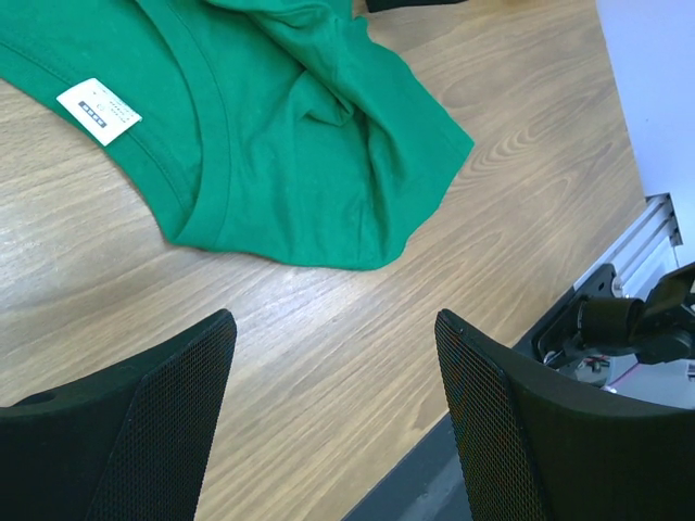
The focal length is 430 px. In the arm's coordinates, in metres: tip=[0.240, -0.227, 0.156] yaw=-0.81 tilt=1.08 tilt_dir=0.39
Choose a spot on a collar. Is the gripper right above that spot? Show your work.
Collar: pixel (206, 130)
Going straight down, the gripper lands at: (212, 307)
Gap right in the image ≈ -0.007 m
Gap up in the image ≈ 0.113 m
Image right, in the arm's axes = (cos(yaw), sin(yaw)) = (cos(-0.81), sin(-0.81)) = (0.689, -0.724)
Image up, in the arm's axes = (-sin(yaw), cos(yaw)) = (0.724, 0.689)
Move = gap right × image right + gap up × image up = -0.007 × (0.689, -0.724) + 0.113 × (0.724, 0.689) = (0.077, 0.083) m
Goal = tip + move = (0.240, -0.227) + (0.077, 0.083) = (0.317, -0.144) m
Distance to move = √(0.077² + 0.083²) = 0.113 m
Lined up (within 0.02 m)? 0.113 ≥ 0.02, so no
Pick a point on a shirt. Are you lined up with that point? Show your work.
Shirt: pixel (293, 141)
Going straight down, the gripper lands at: (212, 307)
Gap right in the image ≈ 0.054 m
Gap up in the image ≈ 0.118 m
Image right, in the arm's axes = (cos(yaw), sin(yaw)) = (cos(-0.81), sin(-0.81)) = (0.689, -0.724)
Image up, in the arm's axes = (-sin(yaw), cos(yaw)) = (0.724, 0.689)
Move = gap right × image right + gap up × image up = 0.054 × (0.689, -0.724) + 0.118 × (0.724, 0.689) = (0.123, 0.042) m
Goal = tip + move = (0.240, -0.227) + (0.123, 0.042) = (0.363, -0.185) m
Distance to move = √(0.123² + 0.042²) = 0.130 m
Lined up (within 0.02 m)? 0.130 ≥ 0.02, so no
